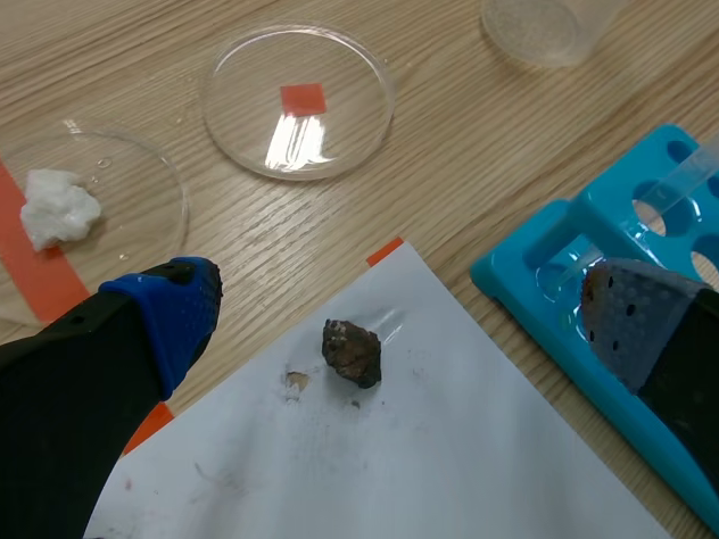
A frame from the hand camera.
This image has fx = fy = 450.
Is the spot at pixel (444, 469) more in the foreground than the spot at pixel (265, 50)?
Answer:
Yep
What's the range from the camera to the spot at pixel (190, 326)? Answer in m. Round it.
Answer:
0.10 metres
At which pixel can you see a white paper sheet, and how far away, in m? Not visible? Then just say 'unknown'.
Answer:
(449, 474), 0.16 metres
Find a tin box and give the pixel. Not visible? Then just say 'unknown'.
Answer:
unknown
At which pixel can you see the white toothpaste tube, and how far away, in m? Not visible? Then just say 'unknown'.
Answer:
unknown
